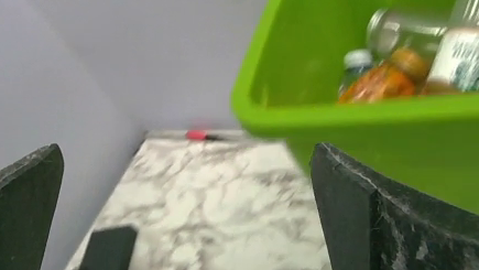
**To slip past the bin near x=470, y=150 without contact, should the gripper travel along the right or left part of the frame?**
Left.

**Measured horizontally, which side edge of the photo is a shorter distance from the white cap near x=360, y=56: left or right?**
Right.

**Would the white cap near x=360, y=56 appear on the left or right if this photo were shown mirrored?**
Left.

